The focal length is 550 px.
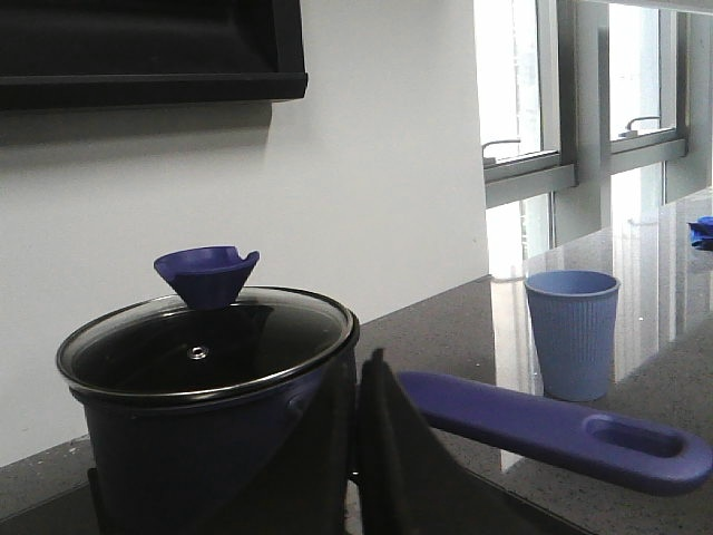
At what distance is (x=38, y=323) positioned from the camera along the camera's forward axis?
1.596ft

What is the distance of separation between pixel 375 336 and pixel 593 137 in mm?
1324

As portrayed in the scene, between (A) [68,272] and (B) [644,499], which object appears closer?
(B) [644,499]

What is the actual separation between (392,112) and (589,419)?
2.007 feet

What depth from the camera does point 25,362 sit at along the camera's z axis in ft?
1.587

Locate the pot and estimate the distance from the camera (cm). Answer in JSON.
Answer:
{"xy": [191, 447], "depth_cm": 26.1}

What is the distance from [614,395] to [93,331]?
0.446m

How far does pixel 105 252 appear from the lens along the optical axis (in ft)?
1.695

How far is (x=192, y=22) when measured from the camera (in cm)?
52.5

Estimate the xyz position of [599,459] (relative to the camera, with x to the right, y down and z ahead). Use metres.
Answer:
(0.074, 0.065, 0.169)

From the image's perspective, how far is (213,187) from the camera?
1.910ft

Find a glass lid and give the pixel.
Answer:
(202, 347)

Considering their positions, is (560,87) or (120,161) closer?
(120,161)

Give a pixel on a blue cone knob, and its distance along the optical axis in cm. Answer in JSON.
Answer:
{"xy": [206, 273], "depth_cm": 29.9}

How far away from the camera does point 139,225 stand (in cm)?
53.5

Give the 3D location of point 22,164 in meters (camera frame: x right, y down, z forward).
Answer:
(-0.281, -0.068, 0.466)

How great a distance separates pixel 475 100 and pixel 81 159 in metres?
0.590

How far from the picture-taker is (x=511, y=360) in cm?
61.3

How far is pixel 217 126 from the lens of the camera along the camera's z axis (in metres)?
0.580

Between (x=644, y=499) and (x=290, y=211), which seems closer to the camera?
(x=644, y=499)
